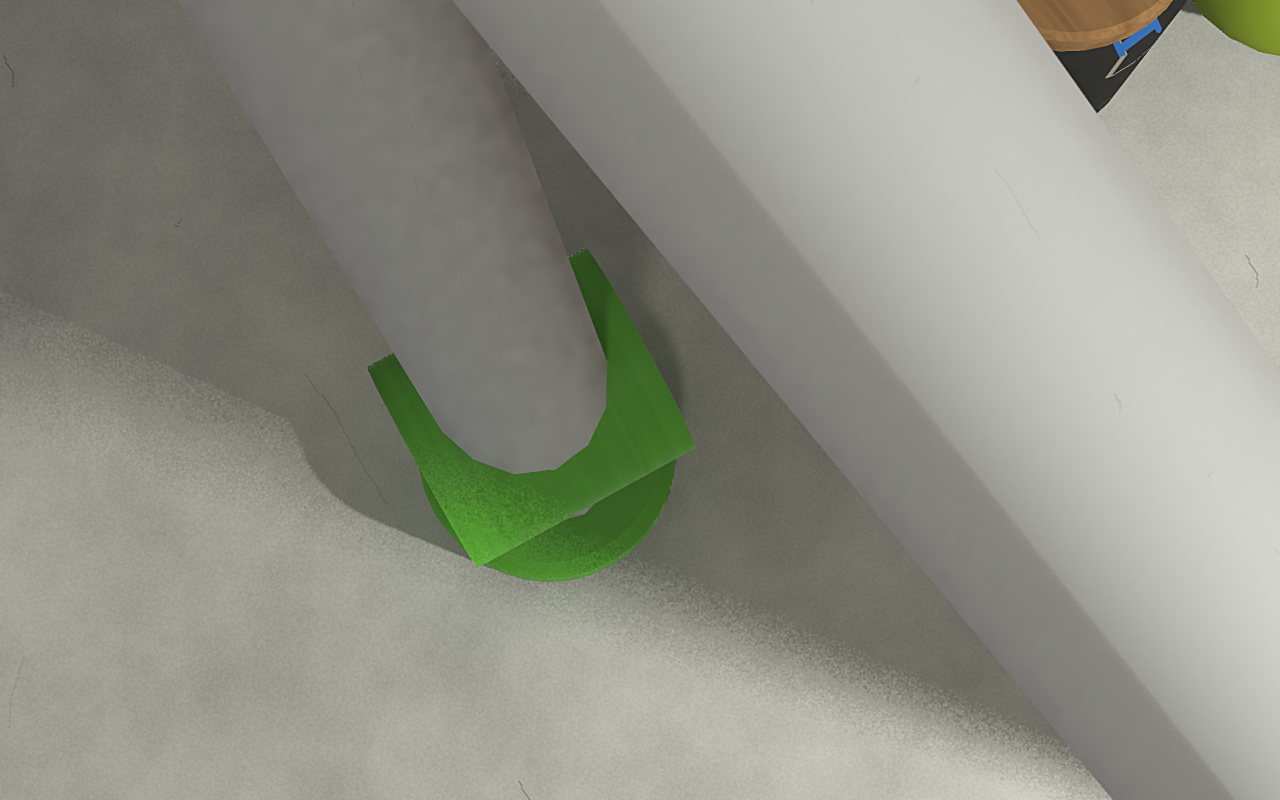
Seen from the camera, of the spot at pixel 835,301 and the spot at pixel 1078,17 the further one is the spot at pixel 1078,17.
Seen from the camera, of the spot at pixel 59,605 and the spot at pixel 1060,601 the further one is the spot at pixel 59,605.
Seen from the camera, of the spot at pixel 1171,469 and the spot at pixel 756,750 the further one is the spot at pixel 756,750.
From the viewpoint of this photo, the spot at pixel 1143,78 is 89.4 centimeters away.
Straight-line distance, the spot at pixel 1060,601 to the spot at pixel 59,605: 61.0 centimeters.
